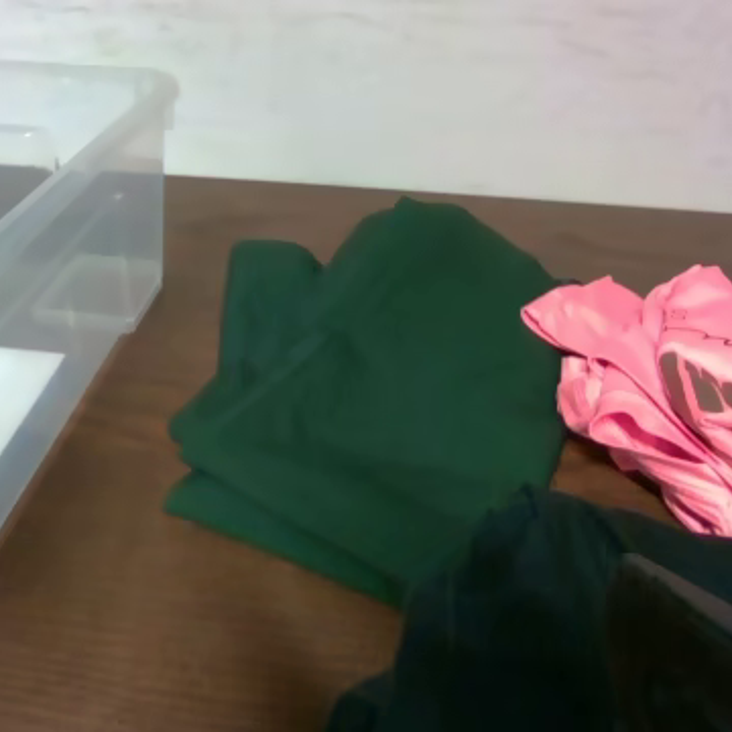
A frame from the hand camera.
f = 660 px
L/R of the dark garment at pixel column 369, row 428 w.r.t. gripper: Right
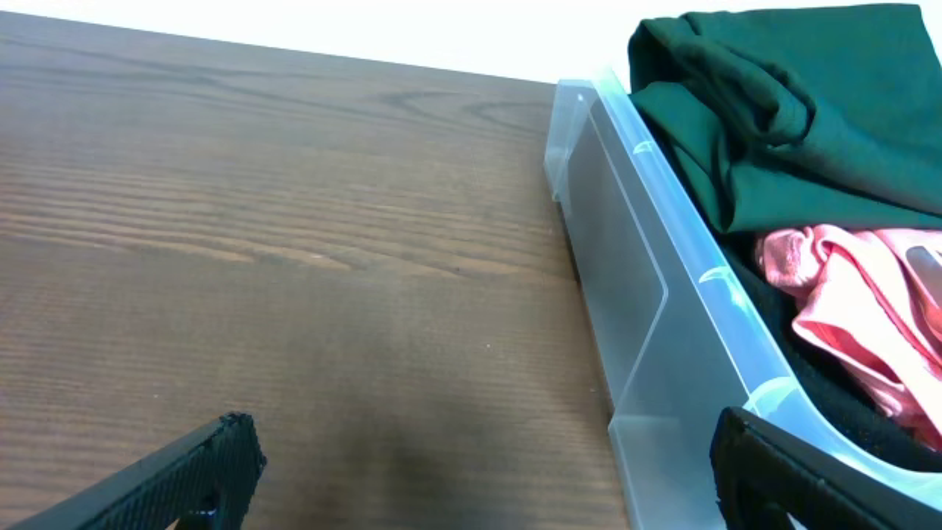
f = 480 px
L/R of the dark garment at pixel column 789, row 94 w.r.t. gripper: Right
